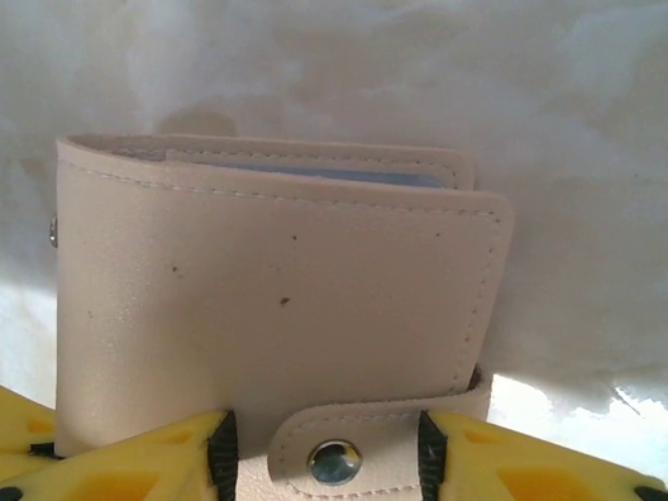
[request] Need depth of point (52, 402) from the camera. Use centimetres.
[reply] 17.0 centimetres
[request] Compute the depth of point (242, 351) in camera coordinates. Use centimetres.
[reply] 8.4 centimetres
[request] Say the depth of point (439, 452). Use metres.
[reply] 0.079 metres
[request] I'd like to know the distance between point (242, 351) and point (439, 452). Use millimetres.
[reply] 36 millimetres
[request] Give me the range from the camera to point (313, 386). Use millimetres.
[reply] 87 millimetres
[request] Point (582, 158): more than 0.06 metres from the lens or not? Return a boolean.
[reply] true
